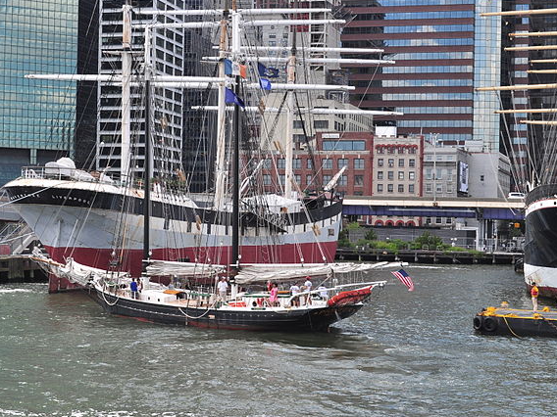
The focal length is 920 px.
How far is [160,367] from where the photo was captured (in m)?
35.6

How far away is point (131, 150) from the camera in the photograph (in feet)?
227

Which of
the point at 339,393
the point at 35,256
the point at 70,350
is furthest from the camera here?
the point at 35,256

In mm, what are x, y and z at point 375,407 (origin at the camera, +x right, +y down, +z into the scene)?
(3133, 6481, 29898)

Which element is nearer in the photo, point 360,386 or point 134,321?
point 360,386

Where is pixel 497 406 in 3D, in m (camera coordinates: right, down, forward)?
(7.20, 6.53, 30.41)

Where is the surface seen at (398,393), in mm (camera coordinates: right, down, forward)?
(4155, 6435, 31902)

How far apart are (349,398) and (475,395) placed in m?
4.43

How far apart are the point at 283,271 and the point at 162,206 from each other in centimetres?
2297

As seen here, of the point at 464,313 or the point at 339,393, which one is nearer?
the point at 339,393

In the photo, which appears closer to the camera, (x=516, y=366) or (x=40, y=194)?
(x=516, y=366)

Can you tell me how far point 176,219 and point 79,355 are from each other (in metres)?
33.4

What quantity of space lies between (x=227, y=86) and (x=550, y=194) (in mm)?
21661

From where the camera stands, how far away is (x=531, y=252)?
6550 centimetres

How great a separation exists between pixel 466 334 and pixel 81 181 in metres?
31.0

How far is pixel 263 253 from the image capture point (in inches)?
3044

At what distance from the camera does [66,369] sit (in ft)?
115

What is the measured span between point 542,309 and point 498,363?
1549 cm

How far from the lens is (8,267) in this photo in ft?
248

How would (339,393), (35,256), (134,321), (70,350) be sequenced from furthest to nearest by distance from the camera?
(35,256) > (134,321) > (70,350) > (339,393)

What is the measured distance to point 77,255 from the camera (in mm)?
66052

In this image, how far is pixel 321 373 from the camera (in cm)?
3513

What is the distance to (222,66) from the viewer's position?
68.2 metres
